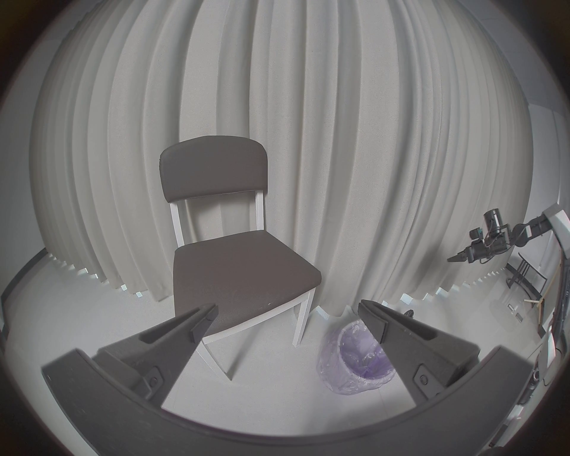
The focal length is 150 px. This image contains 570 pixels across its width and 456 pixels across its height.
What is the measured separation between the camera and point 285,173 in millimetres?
519

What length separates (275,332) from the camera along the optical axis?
0.658 m

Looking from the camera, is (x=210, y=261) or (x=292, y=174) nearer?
(x=210, y=261)

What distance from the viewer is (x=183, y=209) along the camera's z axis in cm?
55.3

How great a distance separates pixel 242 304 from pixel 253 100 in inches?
26.27

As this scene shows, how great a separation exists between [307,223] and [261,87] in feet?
1.739

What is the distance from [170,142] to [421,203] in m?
0.965

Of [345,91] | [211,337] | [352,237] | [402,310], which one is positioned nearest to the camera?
[211,337]

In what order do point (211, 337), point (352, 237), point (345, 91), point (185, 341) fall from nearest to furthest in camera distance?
point (185, 341), point (211, 337), point (345, 91), point (352, 237)

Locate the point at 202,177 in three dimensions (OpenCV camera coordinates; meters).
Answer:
(-0.272, -0.173, 0.464)

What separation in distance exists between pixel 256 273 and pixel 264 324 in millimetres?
462

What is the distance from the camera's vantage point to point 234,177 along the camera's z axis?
1.732ft

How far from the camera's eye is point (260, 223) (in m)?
0.689

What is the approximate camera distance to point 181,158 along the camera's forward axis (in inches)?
16.06

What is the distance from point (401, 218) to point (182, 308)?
737 millimetres

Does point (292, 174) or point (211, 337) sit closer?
point (211, 337)

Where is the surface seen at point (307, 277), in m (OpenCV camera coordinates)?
(0.064, 0.132, 0.402)

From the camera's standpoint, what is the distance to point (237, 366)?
488 millimetres

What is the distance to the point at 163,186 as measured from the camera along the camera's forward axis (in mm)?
402

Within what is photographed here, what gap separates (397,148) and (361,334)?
0.671 m

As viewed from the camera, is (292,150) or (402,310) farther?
(402,310)

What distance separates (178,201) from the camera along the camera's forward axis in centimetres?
47.0

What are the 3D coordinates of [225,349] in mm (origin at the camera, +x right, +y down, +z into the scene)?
(-261, 535, 550)
